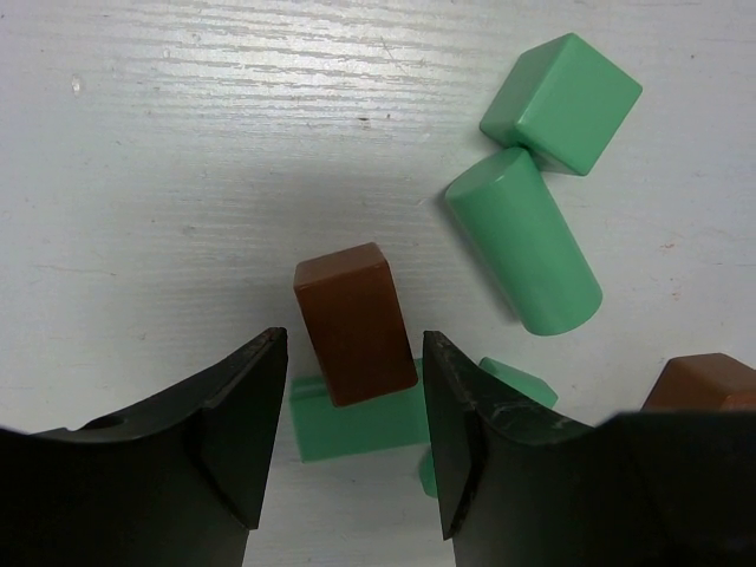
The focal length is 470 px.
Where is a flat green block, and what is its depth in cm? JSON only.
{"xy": [356, 431], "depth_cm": 17.2}
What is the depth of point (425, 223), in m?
0.168
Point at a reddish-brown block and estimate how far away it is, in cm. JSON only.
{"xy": [356, 325], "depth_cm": 14.2}
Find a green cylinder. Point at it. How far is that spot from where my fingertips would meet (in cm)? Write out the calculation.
Where the fingertips would meet: at (352, 340), depth ≈ 14.9 cm
Green cylinder: at (522, 240), depth ≈ 14.4 cm
Ahead = object depth − fingertip depth = 14.4 − 14.9 = -0.5 cm
Right of the fingertips ≈ 5.3 cm
Down from the fingertips ≈ -3.2 cm
Distance = √(ahead² + right² + down²) = √((-0.5)² + 5.3² + (-3.2)²) = 6.2 cm
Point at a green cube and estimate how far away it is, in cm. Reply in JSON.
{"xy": [561, 103], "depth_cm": 13.2}
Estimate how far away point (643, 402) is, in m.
0.202
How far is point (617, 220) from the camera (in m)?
0.176
